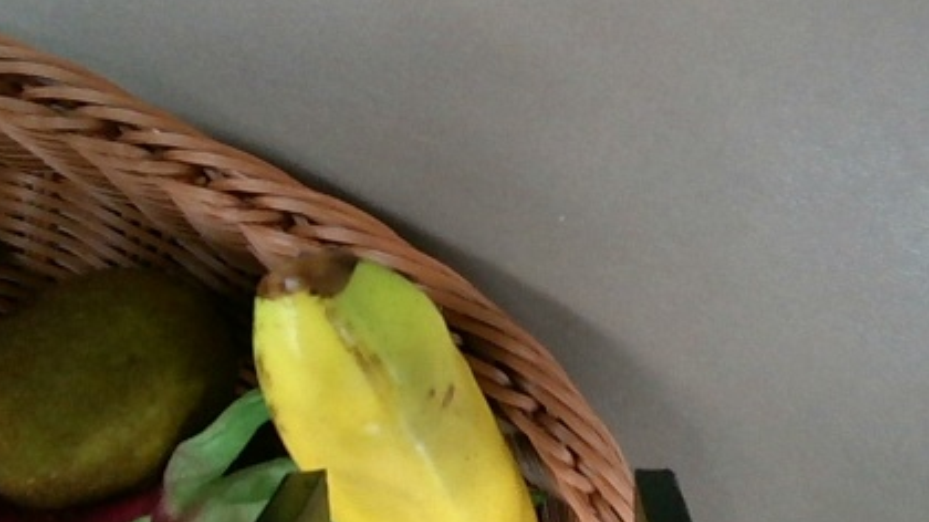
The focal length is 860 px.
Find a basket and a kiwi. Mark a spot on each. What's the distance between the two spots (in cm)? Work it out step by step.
Basket: at (32, 171), depth ~ 25.3 cm
Kiwi: at (71, 399), depth ~ 20.8 cm
Difference in the image plane ~ 6.8 cm
Depth difference = 25.3 - 20.8 = 4.5 cm
Straight-line distance = sqrt(difference in the image plane**2 + depth difference**2) = sqrt(6.8**2 + 4.5**2) = 8.2 cm
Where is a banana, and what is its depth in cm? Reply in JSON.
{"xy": [377, 403], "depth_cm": 16.5}
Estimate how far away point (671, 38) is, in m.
0.246
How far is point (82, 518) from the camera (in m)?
0.217
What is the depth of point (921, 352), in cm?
24.6
